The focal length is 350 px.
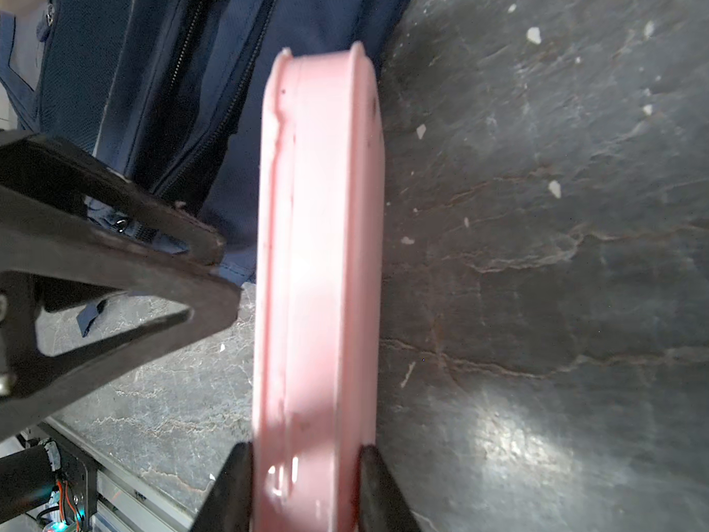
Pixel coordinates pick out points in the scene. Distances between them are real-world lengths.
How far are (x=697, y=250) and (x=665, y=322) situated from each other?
23mm

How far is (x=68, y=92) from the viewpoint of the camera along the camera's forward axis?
0.220m

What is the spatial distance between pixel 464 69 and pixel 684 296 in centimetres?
10.9

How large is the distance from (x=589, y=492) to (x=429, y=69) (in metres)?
0.169

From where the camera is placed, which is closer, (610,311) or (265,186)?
(265,186)

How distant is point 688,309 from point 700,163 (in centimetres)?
4.3

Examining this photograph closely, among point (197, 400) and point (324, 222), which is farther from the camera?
point (197, 400)

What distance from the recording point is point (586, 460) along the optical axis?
5.45 inches

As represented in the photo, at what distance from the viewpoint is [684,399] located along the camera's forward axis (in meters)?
0.126

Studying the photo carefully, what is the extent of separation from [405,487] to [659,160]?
6.19 inches

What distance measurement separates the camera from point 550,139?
14.2cm

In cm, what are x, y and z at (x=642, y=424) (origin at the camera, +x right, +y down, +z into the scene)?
(9.5, 4.9, 13.1)

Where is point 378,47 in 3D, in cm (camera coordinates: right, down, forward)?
(1.0, -9.3, 15.9)

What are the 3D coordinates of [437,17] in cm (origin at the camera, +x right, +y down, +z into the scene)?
(3.6, -10.4, 16.0)

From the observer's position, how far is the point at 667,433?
0.128 meters

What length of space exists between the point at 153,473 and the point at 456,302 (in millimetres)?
292

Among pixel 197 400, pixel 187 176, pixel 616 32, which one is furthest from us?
pixel 197 400

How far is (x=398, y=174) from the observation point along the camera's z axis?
17.0 centimetres

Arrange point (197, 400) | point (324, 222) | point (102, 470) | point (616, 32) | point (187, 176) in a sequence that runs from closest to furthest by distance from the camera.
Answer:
point (324, 222) < point (616, 32) < point (187, 176) < point (197, 400) < point (102, 470)

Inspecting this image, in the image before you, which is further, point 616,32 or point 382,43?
point 382,43

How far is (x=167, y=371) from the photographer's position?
0.881 feet

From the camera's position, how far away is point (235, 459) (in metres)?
0.078

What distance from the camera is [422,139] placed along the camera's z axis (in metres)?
0.165
